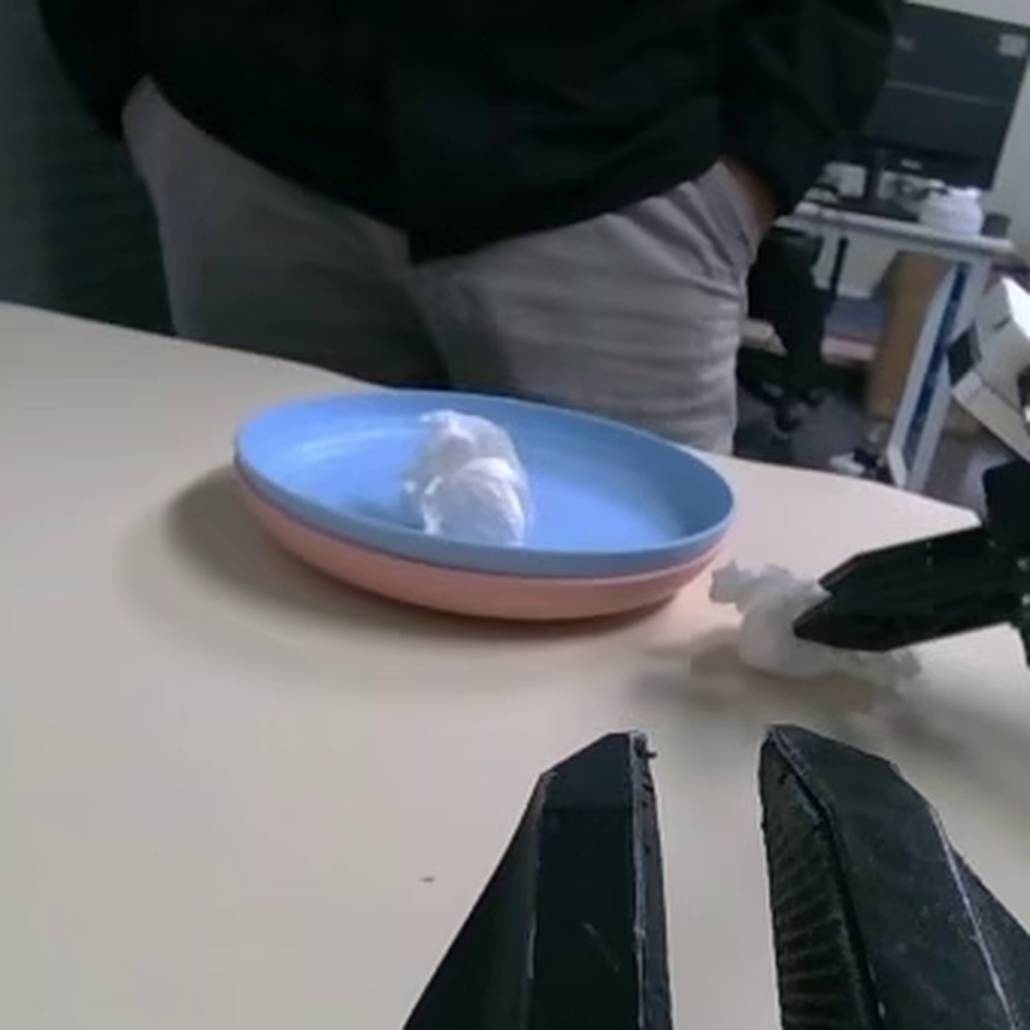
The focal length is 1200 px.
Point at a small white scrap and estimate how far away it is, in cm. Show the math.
Position in the image: (468, 495)
Endpoints: (415, 466), (527, 491)
Span in pixels = √((527 − 415)² + (491 − 466)²) = 115 px
Real span ≈ 4.2 cm
Depth = focal length × real span ÷ span in pixels = 1200 × 4.2 ÷ 115 = 43.8 cm
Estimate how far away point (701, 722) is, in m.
0.381
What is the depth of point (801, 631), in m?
0.413
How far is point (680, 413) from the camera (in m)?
0.833
